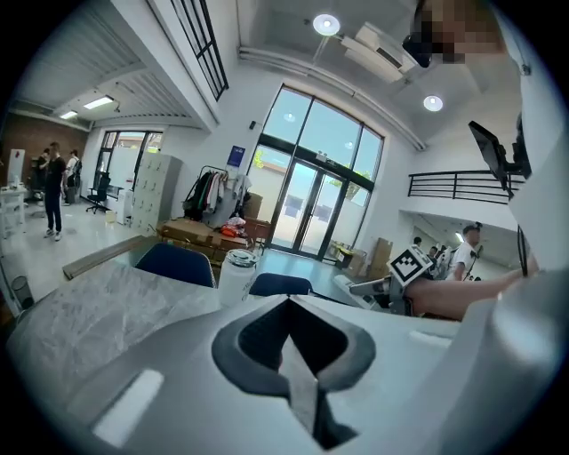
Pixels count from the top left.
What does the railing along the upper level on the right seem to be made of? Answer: Black-painted metal
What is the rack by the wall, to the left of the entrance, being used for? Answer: It is used for hanging clothes.
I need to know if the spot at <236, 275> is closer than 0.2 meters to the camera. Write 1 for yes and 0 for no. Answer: 0
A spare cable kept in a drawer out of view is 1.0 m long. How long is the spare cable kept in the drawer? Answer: The spare cable is 1.0 m long.
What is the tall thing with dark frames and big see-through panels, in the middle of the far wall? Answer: It is a set of glass double doors with windows around them.
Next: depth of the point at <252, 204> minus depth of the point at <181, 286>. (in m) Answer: 2.47
